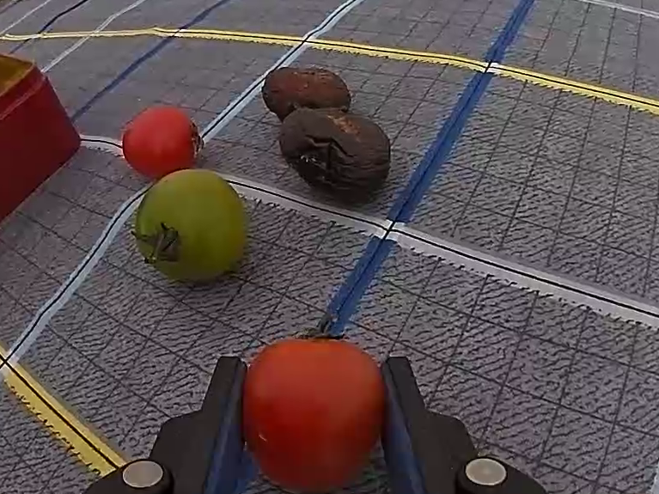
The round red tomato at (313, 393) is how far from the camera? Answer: Approx. 4.0 inches
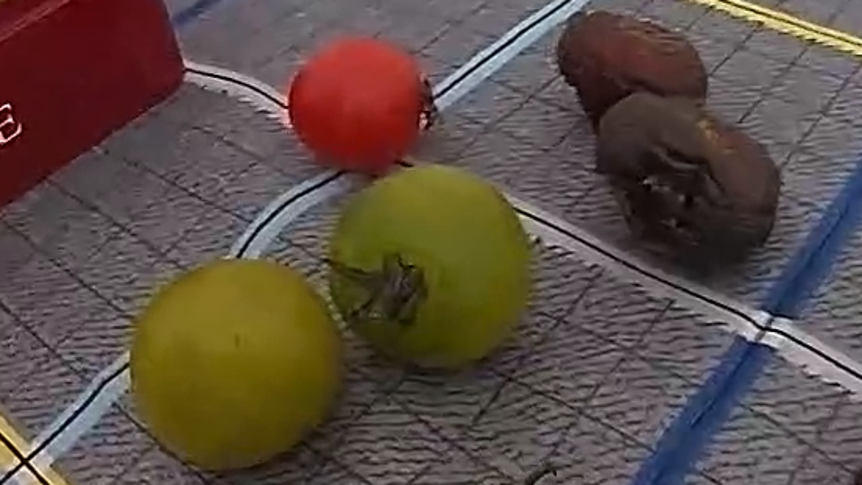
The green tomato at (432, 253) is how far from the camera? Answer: Approx. 6.3 inches
